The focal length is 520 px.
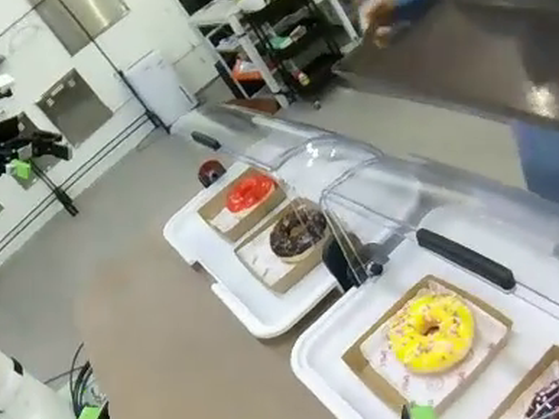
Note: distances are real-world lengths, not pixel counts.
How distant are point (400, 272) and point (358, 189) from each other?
13.9cm

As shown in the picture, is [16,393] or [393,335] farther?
[16,393]

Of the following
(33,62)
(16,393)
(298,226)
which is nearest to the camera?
(298,226)

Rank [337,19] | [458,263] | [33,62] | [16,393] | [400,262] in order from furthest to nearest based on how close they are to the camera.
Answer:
1. [33,62]
2. [337,19]
3. [16,393]
4. [400,262]
5. [458,263]

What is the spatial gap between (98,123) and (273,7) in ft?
6.769

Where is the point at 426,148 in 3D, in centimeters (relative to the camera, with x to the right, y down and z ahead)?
(69.6, -29.7, 240.9)

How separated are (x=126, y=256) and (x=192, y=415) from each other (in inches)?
19.98

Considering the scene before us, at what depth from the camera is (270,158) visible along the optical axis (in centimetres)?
69.1

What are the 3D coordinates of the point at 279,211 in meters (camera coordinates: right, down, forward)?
(0.000, 0.003, 0.839)

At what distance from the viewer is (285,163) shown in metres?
0.667

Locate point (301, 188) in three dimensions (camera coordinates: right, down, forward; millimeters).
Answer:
(27, -27, 657)

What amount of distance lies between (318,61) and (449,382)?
117.06 inches

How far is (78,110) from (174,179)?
4.334 feet

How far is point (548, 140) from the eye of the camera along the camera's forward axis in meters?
0.701

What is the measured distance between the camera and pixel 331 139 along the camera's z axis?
27.08 inches

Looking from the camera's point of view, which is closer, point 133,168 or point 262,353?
point 262,353

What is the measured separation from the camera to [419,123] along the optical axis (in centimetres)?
259.0

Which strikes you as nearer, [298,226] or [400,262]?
[400,262]

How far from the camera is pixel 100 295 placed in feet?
3.280

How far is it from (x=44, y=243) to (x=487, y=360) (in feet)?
13.747

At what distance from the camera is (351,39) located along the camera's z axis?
3394 mm

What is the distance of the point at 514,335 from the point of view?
1.642ft

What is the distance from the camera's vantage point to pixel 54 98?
13.336 feet
